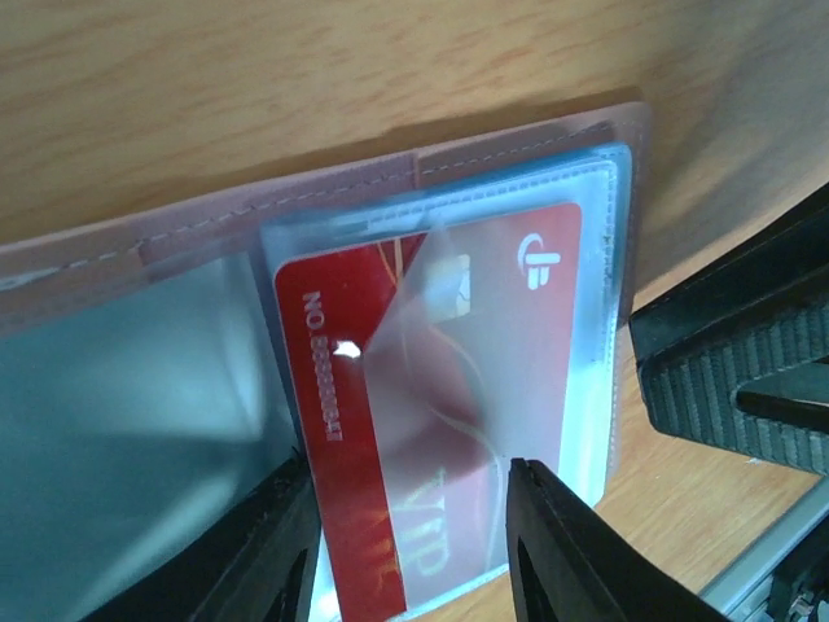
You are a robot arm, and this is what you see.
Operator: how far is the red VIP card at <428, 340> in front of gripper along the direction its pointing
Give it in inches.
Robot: 0.2 inches.
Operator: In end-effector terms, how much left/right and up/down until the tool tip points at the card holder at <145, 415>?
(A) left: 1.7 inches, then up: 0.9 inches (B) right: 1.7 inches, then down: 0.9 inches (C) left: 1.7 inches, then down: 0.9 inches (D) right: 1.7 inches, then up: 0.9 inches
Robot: A
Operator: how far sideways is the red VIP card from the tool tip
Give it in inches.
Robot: Right: 0.1 inches.
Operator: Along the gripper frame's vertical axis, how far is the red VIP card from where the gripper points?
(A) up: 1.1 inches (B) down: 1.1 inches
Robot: A
